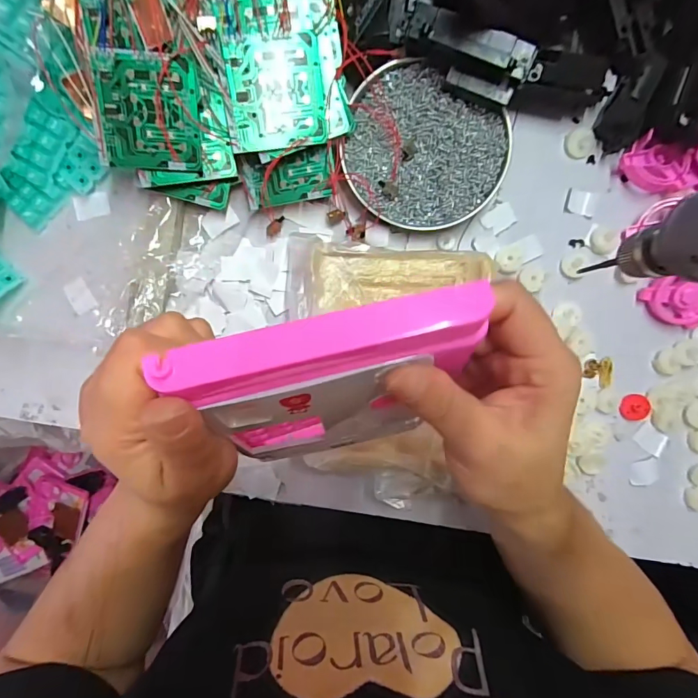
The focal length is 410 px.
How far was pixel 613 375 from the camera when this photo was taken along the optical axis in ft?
1.193

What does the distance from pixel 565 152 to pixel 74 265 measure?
43.7 cm

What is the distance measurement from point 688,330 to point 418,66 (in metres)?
0.322

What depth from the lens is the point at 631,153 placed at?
0.359 metres

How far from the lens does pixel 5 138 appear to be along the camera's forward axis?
1.041 ft

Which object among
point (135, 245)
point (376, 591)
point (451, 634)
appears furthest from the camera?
point (135, 245)

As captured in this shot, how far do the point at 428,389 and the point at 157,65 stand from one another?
30.0 cm

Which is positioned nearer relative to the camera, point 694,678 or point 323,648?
point 323,648

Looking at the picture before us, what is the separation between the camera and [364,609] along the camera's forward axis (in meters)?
0.234

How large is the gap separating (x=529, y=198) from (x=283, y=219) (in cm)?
21.5

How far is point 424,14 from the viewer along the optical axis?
318 mm

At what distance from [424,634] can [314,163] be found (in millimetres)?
340

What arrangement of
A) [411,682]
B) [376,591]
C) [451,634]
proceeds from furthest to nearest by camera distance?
[376,591]
[451,634]
[411,682]

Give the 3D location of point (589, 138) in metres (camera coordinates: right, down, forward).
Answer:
(0.205, -0.176, 0.369)

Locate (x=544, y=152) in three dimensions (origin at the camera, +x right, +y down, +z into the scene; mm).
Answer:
(169, -168, 373)

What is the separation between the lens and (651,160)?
358mm

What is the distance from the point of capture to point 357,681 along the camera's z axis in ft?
0.629

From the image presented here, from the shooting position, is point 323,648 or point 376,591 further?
point 376,591

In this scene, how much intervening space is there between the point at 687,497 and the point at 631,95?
1.120 feet

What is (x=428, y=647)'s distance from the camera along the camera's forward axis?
0.210 meters

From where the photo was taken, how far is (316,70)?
0.316 metres

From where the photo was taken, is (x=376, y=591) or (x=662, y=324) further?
(x=662, y=324)

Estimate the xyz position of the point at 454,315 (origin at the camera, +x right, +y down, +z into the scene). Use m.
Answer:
(0.039, -0.011, 0.155)
